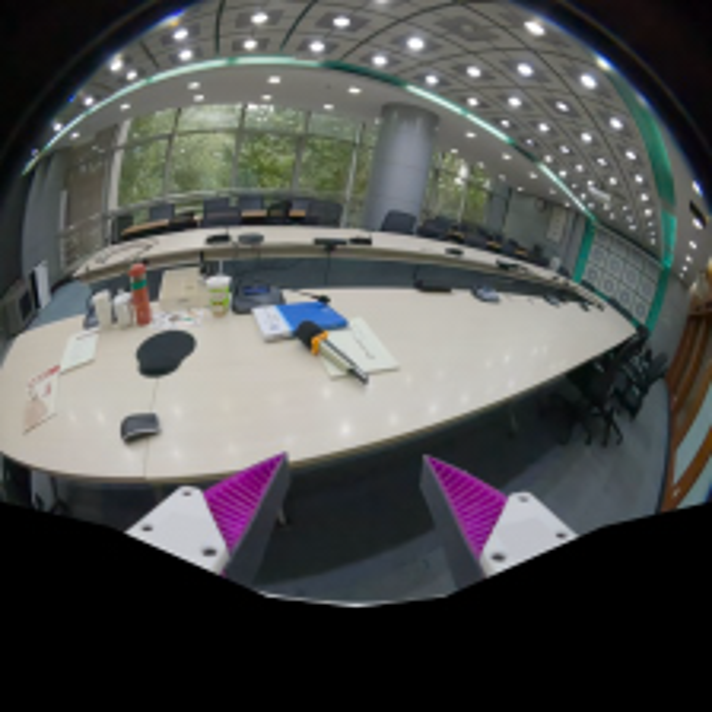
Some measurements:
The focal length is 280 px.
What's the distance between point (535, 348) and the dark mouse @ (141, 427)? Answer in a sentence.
Point (535, 348) and the dark mouse @ (141, 427) sit about 59.9 in from each other.
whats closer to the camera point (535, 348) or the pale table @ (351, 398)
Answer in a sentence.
Comparing point (535, 348) with the pale table @ (351, 398), the nearer to the camera is the pale table @ (351, 398).
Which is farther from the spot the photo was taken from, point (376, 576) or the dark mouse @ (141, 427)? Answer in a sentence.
Ranking point (376, 576) and the dark mouse @ (141, 427) by depth, the farther comes out as point (376, 576).
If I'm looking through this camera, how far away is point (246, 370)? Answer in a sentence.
The depth at point (246, 370) is 27.6 in.
